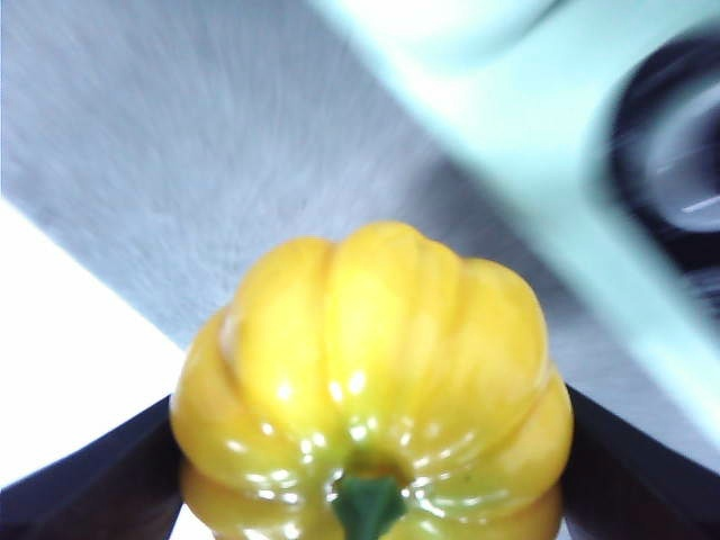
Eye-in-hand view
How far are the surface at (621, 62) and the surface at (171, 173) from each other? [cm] It's about 16.5 centimeters.
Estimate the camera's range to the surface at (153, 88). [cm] Depth: 19.7 centimeters.
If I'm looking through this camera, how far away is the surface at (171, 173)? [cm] I'd say 20.8 centimeters.
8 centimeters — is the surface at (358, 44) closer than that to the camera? no
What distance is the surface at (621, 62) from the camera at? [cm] Somewhere near 12.5 centimeters.
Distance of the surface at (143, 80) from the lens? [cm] 19.7 centimeters, roughly.
